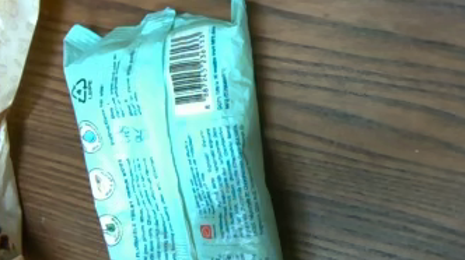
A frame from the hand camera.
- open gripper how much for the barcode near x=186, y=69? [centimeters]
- ~1.3 cm.
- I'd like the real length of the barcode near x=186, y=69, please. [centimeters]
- ~2.4 cm.
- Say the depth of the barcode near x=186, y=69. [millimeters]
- ~153 mm.
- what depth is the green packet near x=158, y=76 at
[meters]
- ~0.157 m.
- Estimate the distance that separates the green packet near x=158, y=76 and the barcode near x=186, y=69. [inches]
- ~0.4 in.
